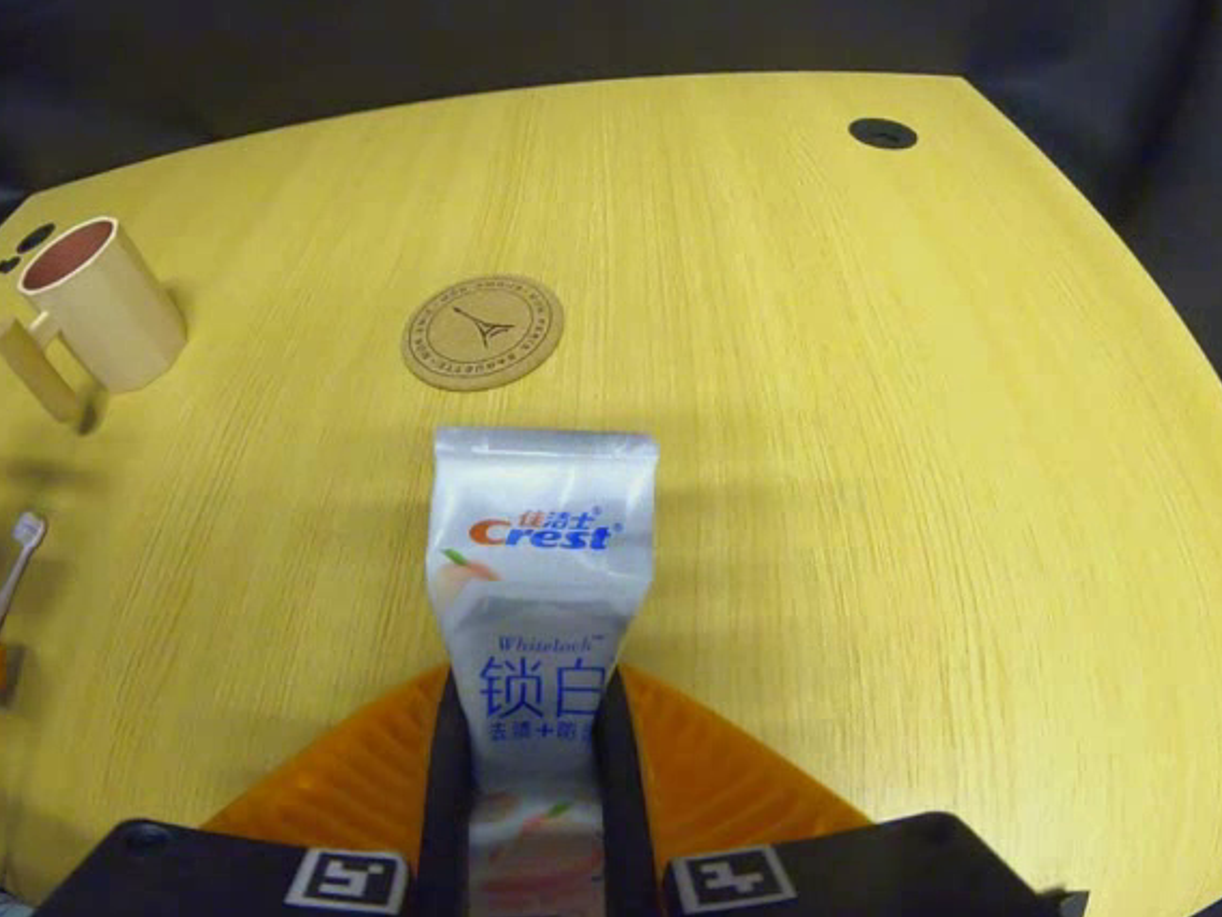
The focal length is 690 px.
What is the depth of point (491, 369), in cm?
36.5
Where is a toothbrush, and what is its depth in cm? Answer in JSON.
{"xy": [31, 526], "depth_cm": 32.2}
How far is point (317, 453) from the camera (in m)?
0.34
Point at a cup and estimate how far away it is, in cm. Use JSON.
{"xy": [87, 285], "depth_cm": 34.9}
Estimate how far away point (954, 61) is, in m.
0.51
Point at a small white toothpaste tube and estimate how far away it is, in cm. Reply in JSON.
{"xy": [547, 651], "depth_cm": 11.5}
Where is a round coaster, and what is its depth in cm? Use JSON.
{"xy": [480, 339], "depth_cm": 38.3}
